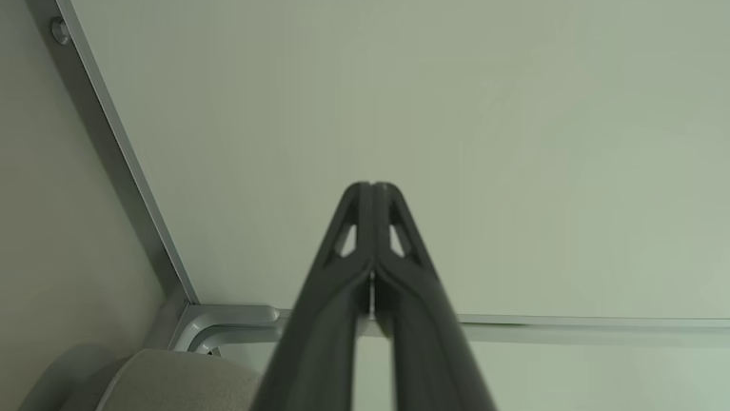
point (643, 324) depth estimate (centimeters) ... 86.7
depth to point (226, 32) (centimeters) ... 56.8
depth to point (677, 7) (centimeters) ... 49.4
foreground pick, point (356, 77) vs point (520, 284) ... point (356, 77)
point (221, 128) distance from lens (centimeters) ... 66.5
